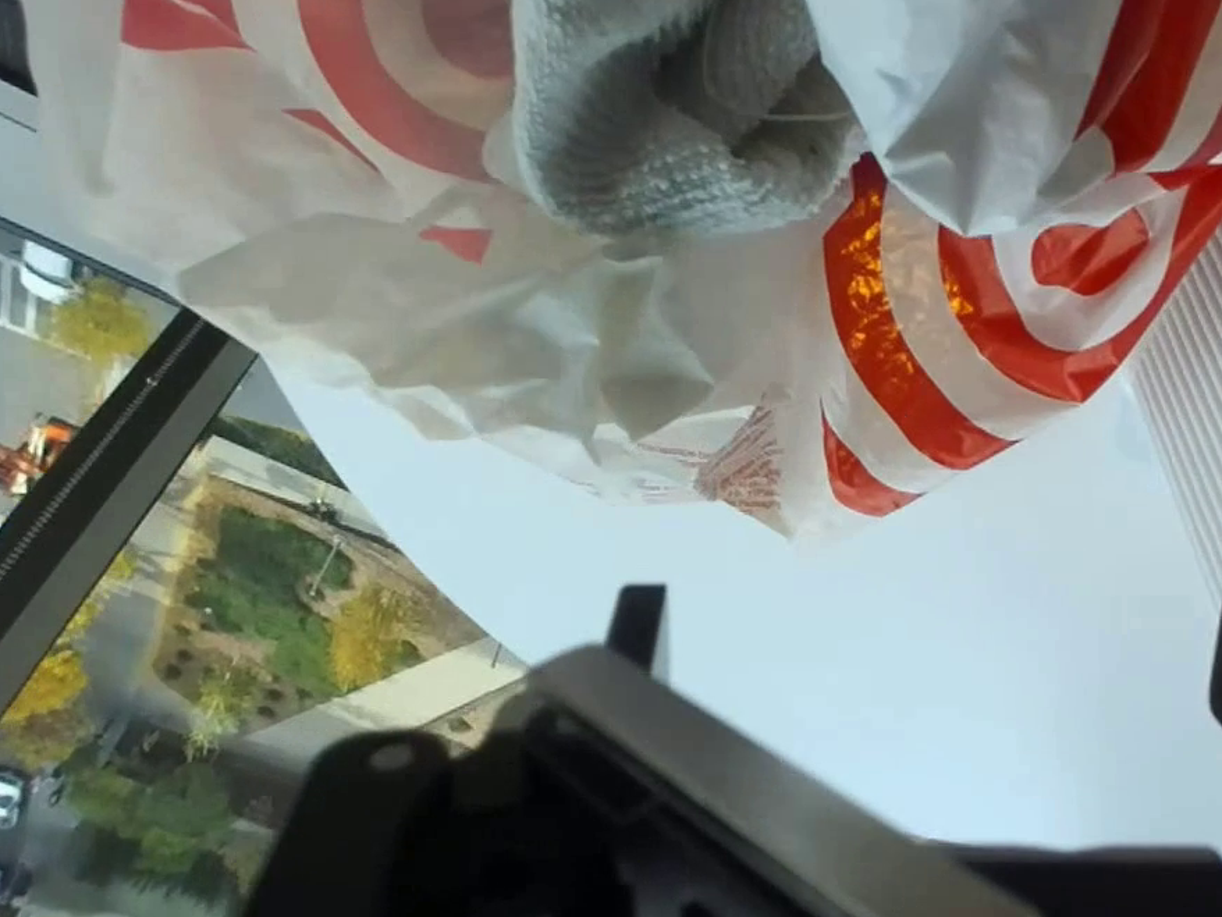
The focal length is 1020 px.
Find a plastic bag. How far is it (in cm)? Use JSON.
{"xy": [800, 366], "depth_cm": 43.3}
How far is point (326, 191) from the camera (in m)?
0.293
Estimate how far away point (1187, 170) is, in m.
0.265
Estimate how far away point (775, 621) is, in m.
0.569
